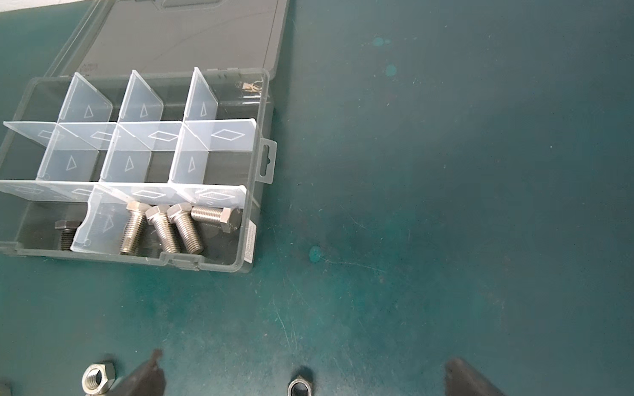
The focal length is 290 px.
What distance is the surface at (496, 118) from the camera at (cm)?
32 centimetres or so.

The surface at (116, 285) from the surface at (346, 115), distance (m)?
Roughly 0.31 metres in a straight line.

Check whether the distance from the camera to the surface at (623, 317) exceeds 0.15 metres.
yes

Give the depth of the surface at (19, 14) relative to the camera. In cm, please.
I'd estimate 48 centimetres.

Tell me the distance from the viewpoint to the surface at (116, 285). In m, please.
Looks like 0.29 metres.

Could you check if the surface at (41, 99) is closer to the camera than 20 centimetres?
no

